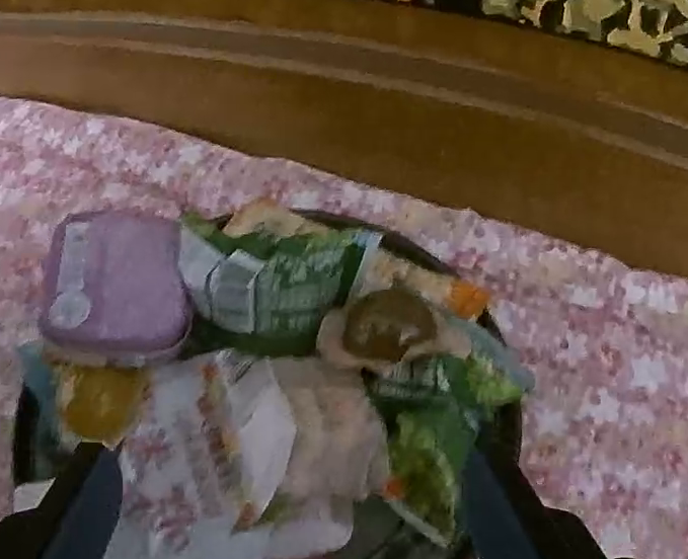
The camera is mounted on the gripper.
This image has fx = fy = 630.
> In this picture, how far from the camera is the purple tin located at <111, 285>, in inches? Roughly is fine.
7
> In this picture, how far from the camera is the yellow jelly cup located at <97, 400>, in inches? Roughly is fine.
7
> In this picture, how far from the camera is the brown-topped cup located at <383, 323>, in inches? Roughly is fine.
7
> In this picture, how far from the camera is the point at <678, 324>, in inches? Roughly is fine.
8
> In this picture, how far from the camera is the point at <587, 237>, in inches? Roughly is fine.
9
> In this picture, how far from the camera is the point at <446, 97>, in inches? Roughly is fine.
9
